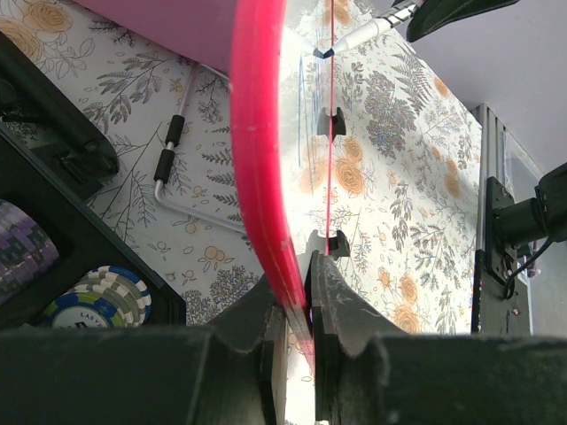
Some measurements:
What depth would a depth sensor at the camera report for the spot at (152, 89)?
Roughly 32.1 centimetres from the viewpoint.
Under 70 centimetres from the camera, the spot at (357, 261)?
Yes
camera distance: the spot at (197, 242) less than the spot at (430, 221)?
Yes
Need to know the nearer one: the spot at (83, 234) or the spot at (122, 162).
The spot at (83, 234), it seems.
